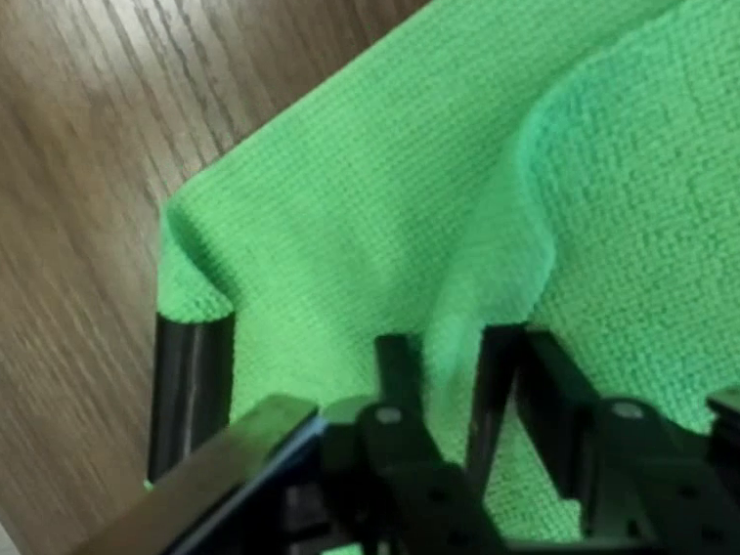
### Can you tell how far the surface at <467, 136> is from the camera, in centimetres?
15.4 cm

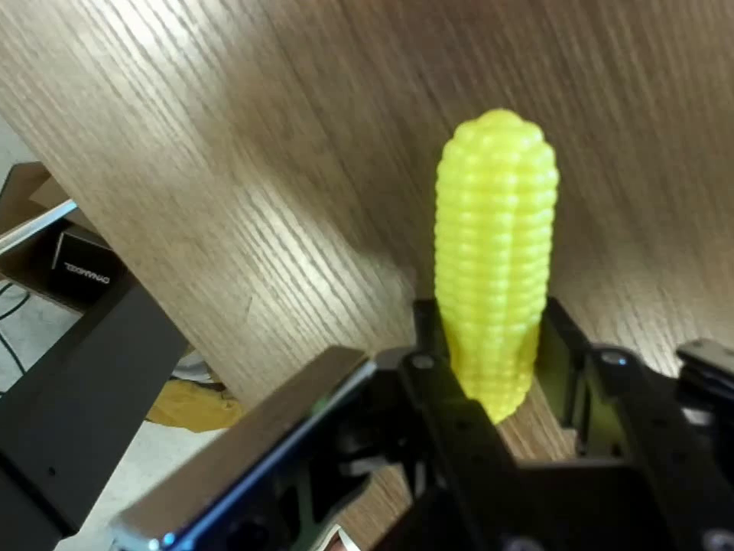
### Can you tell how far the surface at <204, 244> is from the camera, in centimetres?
18.0 cm

